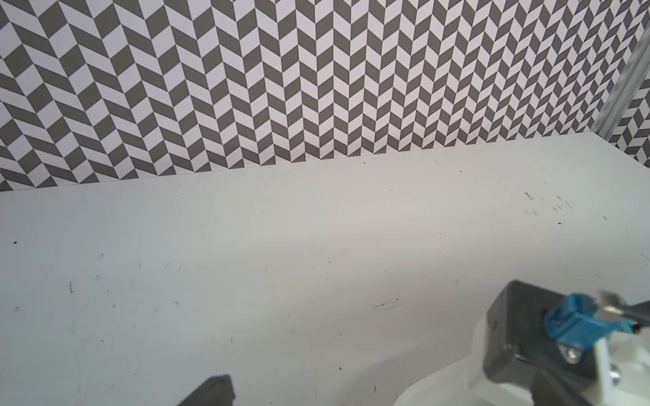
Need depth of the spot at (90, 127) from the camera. About 455 mm
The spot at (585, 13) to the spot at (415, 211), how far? About 478 mm
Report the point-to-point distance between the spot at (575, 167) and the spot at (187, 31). About 670 mm
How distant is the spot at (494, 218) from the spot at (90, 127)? About 571 mm
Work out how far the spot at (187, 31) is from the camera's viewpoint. About 414 mm
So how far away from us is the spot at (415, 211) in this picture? About 450 mm
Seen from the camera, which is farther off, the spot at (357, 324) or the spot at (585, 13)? The spot at (585, 13)
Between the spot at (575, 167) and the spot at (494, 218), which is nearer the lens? The spot at (494, 218)
